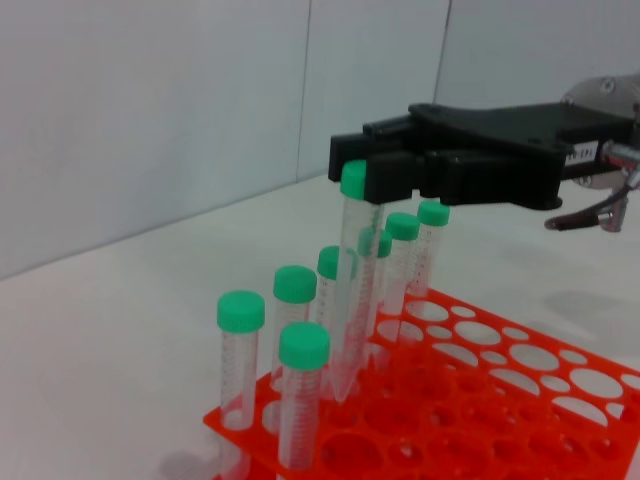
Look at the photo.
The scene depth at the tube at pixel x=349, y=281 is 0.27 metres.
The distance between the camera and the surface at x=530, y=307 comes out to 0.54 metres.
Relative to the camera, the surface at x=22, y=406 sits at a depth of 0.37 metres.
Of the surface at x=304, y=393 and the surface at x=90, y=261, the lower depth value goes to the surface at x=304, y=393.
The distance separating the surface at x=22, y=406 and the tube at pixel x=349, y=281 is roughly 0.22 metres.
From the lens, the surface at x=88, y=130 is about 0.52 metres away.
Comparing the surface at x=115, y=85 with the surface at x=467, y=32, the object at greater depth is the surface at x=467, y=32.
